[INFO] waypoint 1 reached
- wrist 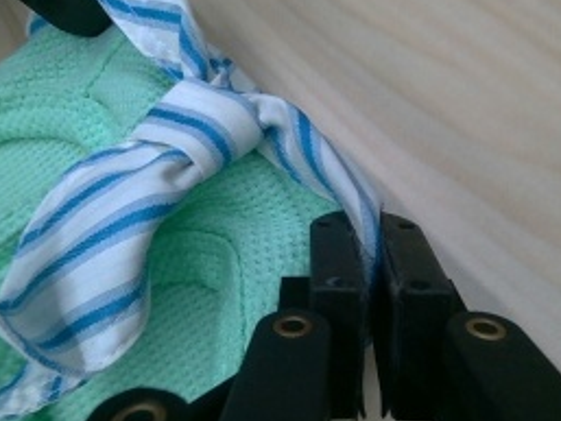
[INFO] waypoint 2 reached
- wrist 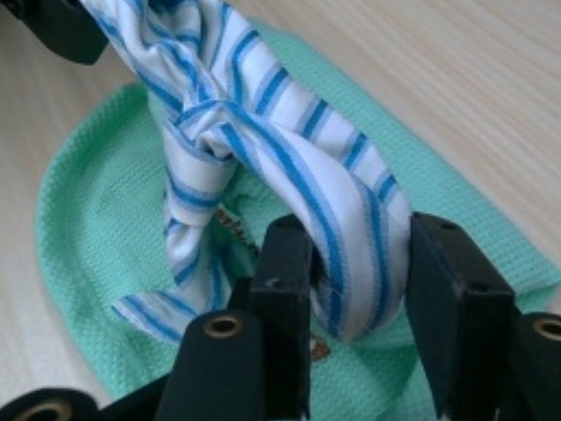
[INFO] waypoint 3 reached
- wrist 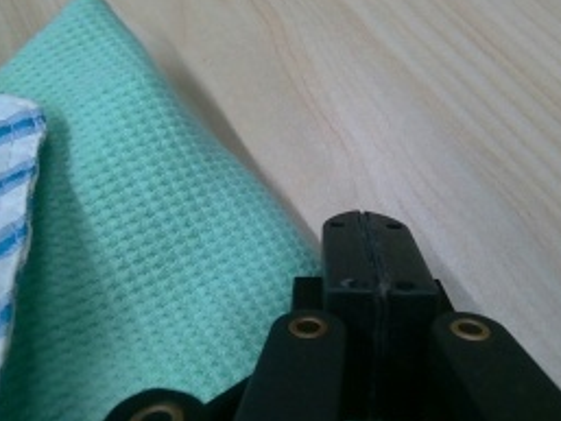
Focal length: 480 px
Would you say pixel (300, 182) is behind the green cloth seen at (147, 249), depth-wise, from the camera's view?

yes

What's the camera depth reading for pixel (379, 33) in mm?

Close to 151 millimeters.

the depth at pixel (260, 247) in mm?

About 97 millimeters from the camera.

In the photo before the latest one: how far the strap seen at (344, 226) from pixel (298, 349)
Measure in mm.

approx 25 millimeters

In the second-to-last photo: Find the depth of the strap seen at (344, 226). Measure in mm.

Approximately 86 millimeters.

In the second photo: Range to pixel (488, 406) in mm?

The camera is 70 millimeters from pixel (488, 406).

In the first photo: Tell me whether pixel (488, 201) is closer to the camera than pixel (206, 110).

no

